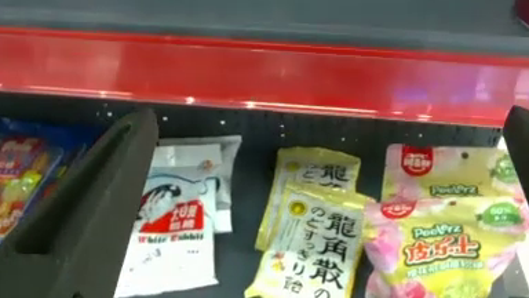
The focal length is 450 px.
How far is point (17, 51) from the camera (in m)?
0.259
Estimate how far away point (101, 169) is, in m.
0.100
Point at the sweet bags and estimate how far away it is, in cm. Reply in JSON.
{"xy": [328, 250], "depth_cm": 61.2}
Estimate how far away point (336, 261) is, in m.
0.601
